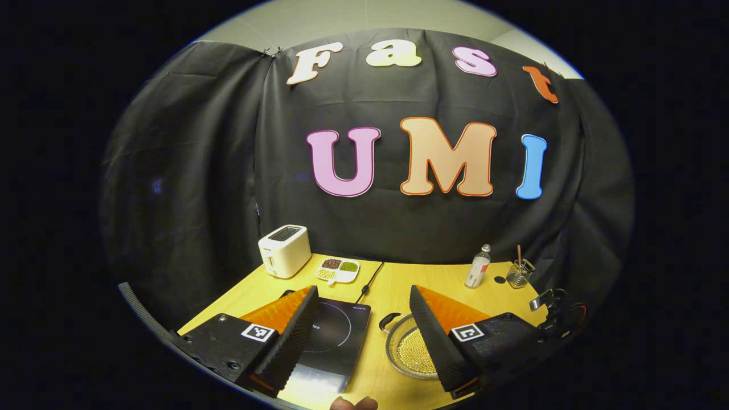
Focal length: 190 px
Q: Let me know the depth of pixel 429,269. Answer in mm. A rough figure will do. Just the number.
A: 650
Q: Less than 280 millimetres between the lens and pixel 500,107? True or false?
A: false
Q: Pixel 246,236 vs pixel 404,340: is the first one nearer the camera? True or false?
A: false
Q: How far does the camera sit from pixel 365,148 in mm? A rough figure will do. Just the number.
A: 612
